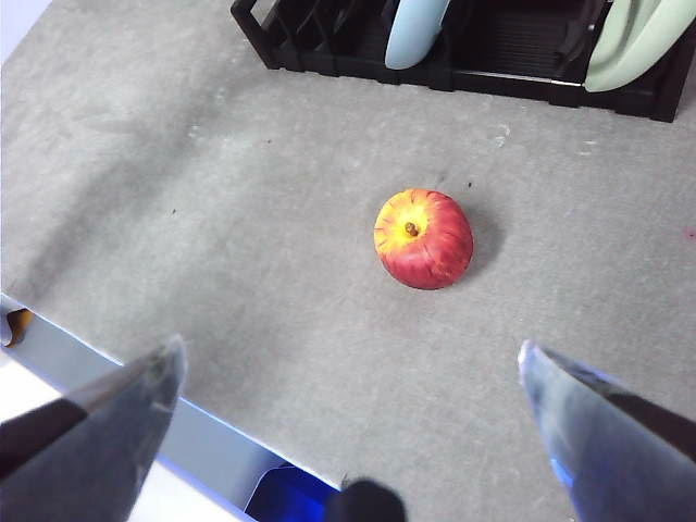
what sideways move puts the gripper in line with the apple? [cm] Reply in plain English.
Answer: 4.6 cm to the right, roughly.
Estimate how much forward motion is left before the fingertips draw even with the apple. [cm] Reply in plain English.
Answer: 19.7 cm forward.
